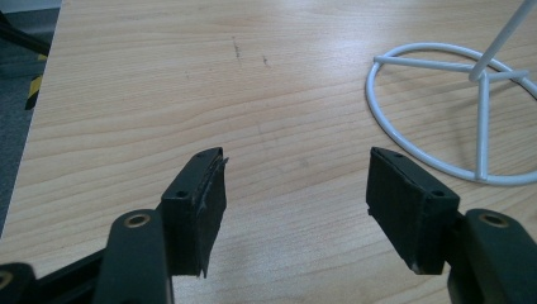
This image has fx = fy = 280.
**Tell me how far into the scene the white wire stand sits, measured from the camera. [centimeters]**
22.7

